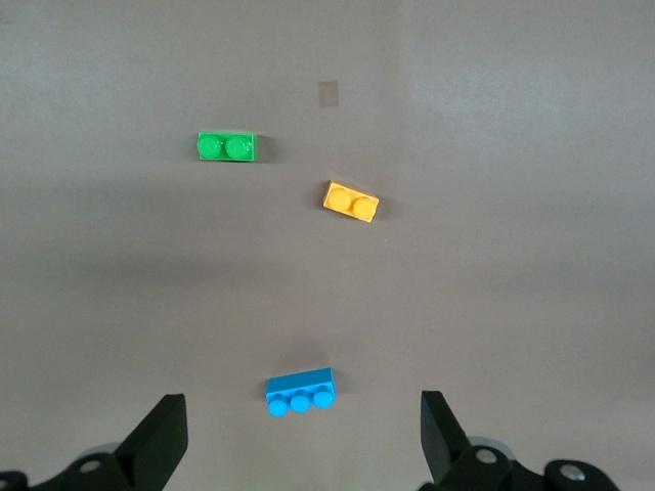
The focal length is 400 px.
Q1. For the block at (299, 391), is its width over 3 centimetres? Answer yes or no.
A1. Yes.

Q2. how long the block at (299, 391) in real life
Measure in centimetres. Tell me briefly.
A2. The length of the block at (299, 391) is about 9.5 centimetres.

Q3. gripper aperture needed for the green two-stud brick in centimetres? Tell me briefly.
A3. The breadth of the green two-stud brick is about 3.0 centimetres.

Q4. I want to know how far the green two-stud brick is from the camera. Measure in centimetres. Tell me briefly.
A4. Looking through the camera, the green two-stud brick is about 44.6 centimetres away.

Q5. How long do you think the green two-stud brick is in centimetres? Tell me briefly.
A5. The estimate for the length of the green two-stud brick is 6.7 centimetres.

